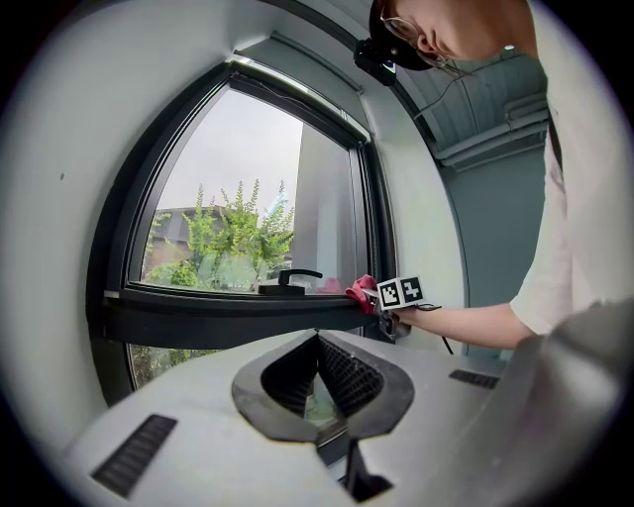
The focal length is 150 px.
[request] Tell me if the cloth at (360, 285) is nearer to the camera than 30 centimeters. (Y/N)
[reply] N
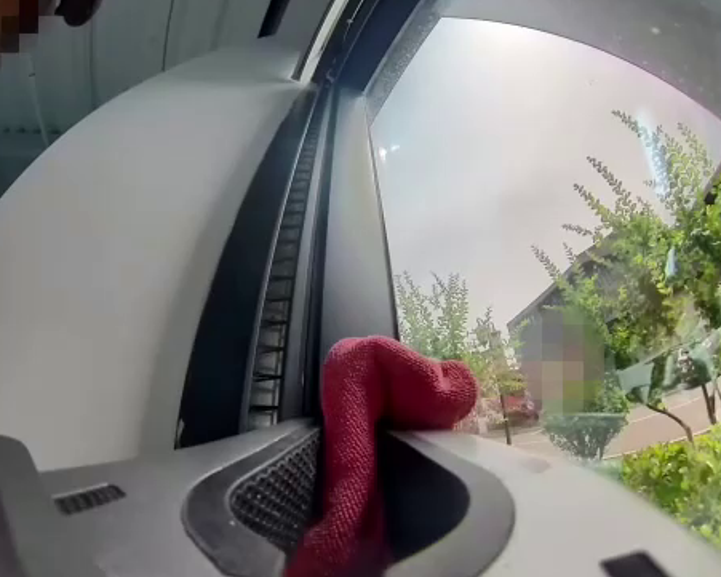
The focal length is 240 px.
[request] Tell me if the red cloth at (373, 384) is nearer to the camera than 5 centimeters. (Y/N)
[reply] N
